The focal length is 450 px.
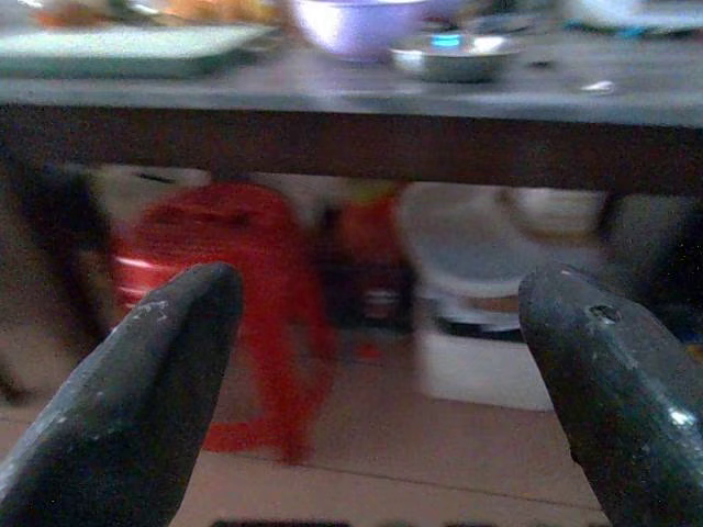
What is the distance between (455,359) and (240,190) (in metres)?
0.544

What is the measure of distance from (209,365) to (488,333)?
82.6 centimetres

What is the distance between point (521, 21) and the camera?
0.840 m

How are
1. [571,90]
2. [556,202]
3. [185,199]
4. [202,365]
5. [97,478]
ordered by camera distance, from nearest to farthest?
[97,478] < [202,365] < [571,90] < [185,199] < [556,202]

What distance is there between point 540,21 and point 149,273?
0.836 meters

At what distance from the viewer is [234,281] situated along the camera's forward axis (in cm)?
9.4

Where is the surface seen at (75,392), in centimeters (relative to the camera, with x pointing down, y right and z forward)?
(1.7, -3.8, 5.9)

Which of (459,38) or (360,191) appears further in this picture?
(360,191)

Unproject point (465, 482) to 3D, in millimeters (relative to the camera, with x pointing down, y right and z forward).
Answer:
(420, 211, 839)

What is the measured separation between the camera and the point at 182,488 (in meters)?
0.072

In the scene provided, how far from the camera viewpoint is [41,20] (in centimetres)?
65.6

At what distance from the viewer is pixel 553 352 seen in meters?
0.086

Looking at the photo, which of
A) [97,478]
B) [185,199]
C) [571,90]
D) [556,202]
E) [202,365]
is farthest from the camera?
[556,202]

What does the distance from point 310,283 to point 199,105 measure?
0.510 metres

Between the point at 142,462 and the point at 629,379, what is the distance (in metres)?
0.071

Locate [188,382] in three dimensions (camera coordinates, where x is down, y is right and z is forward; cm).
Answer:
(1.9, -2.7, 7.1)

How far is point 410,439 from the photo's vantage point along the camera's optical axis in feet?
2.945

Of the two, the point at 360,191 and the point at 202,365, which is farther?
the point at 360,191

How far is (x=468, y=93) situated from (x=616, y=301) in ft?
1.311

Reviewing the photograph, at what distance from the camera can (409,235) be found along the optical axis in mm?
960

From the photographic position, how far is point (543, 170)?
44.8 cm

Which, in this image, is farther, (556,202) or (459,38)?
(556,202)

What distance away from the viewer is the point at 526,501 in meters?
0.815
